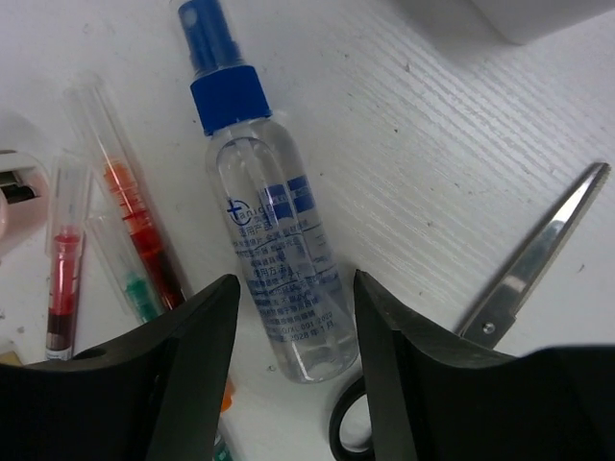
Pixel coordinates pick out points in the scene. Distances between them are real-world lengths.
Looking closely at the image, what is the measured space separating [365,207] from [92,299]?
0.123 meters

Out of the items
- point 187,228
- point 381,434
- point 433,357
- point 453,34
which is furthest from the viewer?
point 187,228

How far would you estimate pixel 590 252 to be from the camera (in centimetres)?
14.1

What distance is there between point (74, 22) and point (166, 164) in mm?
58

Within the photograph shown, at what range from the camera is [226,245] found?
0.152 metres

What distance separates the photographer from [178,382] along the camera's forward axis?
79mm

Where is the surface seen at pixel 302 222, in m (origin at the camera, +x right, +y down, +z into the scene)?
(-0.003, -0.004, 0.133)

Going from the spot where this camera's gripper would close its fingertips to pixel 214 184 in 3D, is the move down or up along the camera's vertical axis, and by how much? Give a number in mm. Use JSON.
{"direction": "up", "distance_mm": 36}

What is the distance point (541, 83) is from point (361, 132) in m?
0.062

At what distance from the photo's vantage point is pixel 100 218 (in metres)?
0.153

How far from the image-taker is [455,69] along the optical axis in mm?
129

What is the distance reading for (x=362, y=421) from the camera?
0.552 ft

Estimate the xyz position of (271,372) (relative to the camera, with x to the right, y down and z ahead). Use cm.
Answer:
(-1.7, 6.1, 16.6)

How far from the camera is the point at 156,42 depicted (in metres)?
0.134

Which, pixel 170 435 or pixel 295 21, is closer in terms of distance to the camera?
pixel 170 435

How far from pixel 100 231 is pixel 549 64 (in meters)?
0.177

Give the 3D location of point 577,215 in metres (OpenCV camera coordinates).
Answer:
(0.098, -0.006, 0.137)

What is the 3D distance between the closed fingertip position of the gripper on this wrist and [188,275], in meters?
0.045

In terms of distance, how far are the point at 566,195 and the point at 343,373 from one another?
0.364ft

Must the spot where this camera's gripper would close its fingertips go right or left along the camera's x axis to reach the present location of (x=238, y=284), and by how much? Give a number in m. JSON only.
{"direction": "left", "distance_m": 0.021}

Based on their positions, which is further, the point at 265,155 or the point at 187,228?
the point at 187,228

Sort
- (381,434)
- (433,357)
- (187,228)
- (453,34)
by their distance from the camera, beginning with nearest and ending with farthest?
1. (433,357)
2. (381,434)
3. (453,34)
4. (187,228)

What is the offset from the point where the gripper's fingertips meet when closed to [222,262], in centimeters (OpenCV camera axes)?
(-3.0, -0.7, 0.5)

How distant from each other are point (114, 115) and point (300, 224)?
82mm

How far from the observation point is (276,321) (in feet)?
0.451

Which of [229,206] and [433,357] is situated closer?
[433,357]

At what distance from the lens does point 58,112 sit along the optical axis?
0.144m
